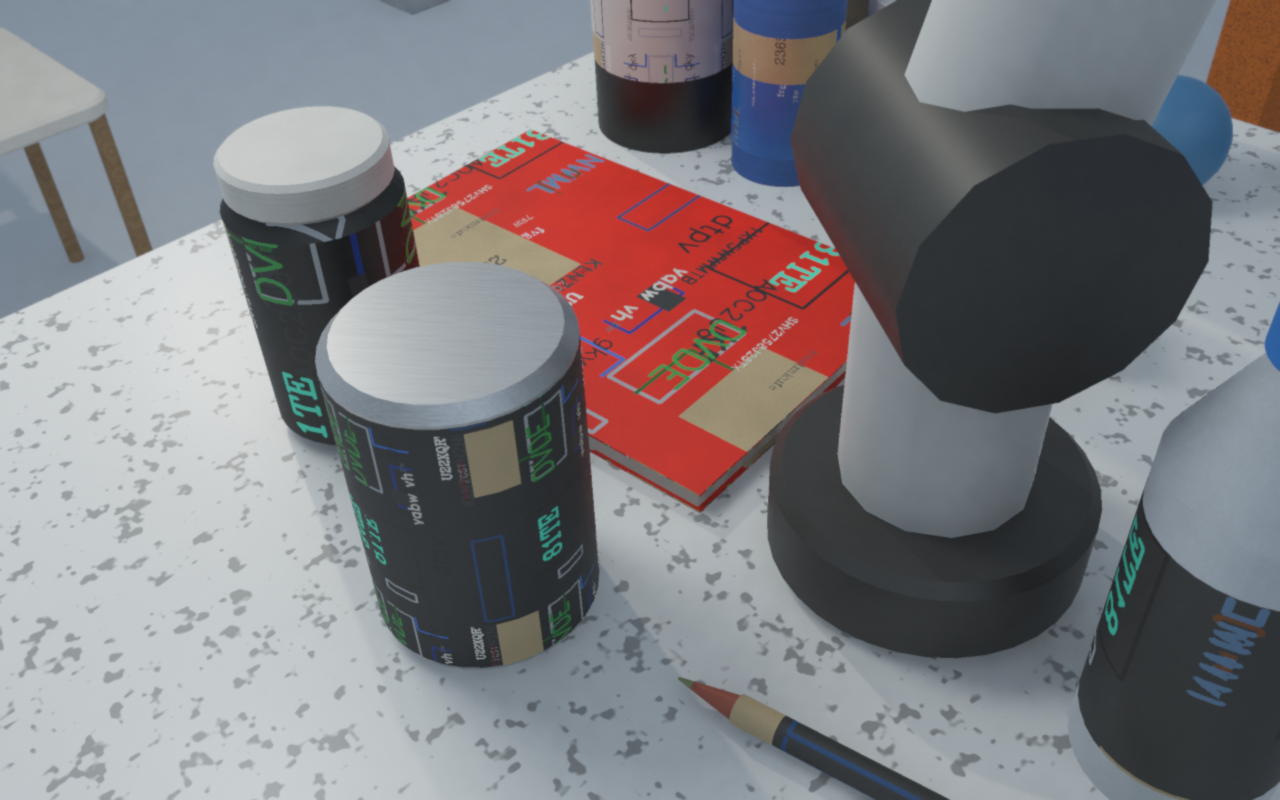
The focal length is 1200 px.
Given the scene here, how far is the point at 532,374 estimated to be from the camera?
1.048ft

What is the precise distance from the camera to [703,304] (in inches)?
20.12

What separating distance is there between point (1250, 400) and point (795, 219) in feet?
1.080

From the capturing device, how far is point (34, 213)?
8.041 feet

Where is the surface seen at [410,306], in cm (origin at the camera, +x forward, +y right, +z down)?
(34.4, -6.6, -2.7)

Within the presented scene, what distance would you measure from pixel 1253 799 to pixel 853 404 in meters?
0.152

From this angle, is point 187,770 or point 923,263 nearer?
point 923,263

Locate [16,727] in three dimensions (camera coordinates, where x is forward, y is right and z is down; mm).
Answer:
(370, -192, 101)

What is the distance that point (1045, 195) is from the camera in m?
0.277

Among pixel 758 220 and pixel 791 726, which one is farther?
pixel 758 220

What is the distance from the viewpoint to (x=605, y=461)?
45.3 cm

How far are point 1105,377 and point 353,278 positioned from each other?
24.3 cm

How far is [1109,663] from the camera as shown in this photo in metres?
0.321

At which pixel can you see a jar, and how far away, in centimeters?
[310,236], 39.8 centimeters

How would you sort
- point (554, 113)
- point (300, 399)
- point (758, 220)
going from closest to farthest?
point (300, 399) < point (758, 220) < point (554, 113)

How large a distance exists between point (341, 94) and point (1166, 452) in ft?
9.061

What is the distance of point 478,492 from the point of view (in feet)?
1.074

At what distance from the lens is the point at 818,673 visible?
0.376 metres
